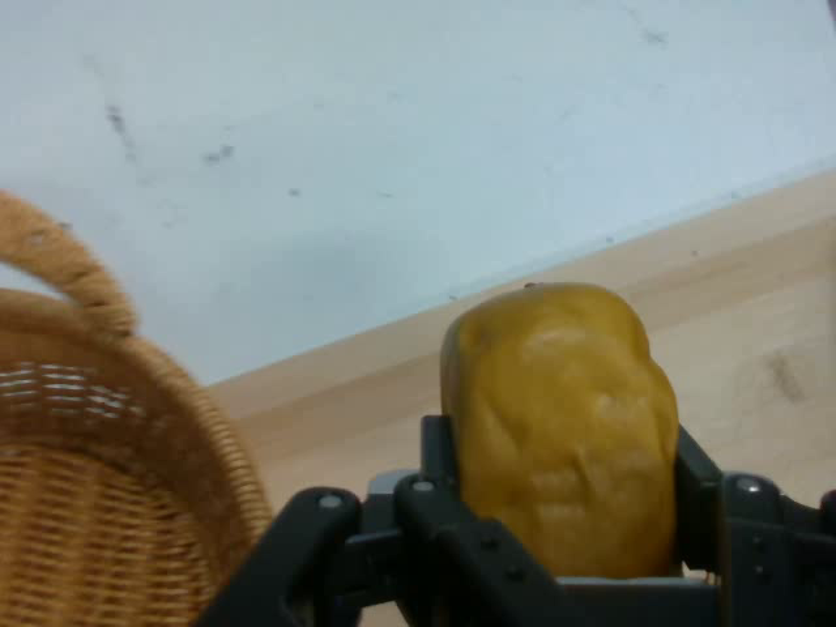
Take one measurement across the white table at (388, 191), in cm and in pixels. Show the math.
True size ~ 36.1 cm
Edge pixels: (15, 191), (758, 191)
Size in the image = 758 - 15 = 743 px
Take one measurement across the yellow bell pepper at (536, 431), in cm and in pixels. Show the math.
True size ~ 4.4 cm
Edge pixels: (453, 431), (677, 431)
Size in the image = 677 - 453 = 224 px
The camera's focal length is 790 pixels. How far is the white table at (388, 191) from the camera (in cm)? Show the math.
Depth = focal length * true size / size in the image = 790 * 36.1 / 743 = 38.4 cm
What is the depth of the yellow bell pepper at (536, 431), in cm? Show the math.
Depth = focal length * true size / size in the image = 790 * 4.4 / 224 = 15.5 cm
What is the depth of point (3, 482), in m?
0.335
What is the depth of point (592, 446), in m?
0.147
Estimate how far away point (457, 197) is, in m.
0.382
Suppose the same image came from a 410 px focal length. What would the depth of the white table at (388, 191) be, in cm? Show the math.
Depth = focal length * true size / size in the image = 410 * 36.1 / 743 = 19.9 cm
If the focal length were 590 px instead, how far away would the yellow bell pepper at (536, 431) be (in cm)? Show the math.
Depth = focal length * true size / size in the image = 590 * 4.4 / 224 = 11.6 cm
